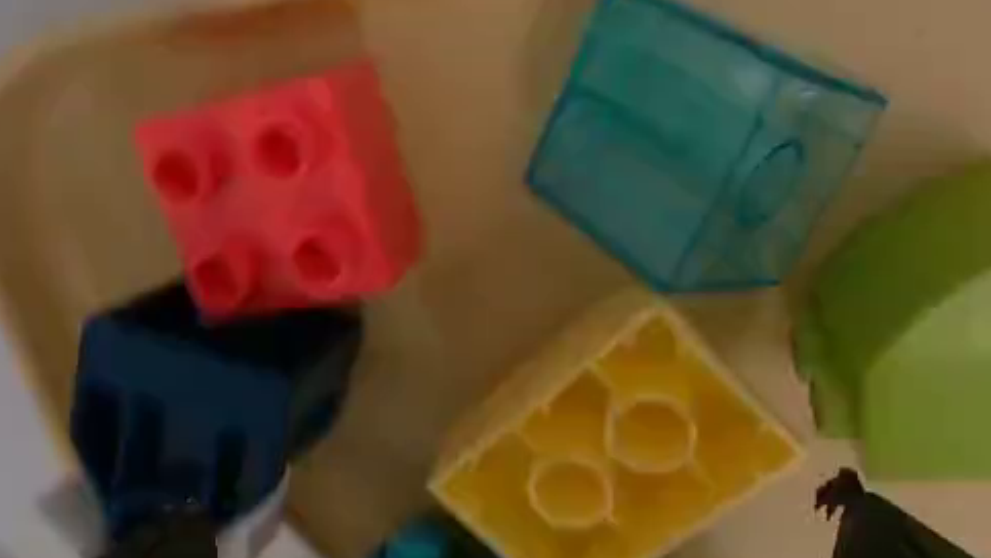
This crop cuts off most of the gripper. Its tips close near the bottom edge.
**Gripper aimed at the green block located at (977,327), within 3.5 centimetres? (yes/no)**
No

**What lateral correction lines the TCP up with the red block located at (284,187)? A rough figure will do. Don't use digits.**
Four centimetres left

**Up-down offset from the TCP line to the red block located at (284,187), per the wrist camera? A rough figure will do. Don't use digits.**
Three centimetres up

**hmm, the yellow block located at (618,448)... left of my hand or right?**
Right

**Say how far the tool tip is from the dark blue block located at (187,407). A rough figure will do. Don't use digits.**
Six centimetres

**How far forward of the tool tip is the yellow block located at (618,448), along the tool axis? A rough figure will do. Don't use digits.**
Two centimetres

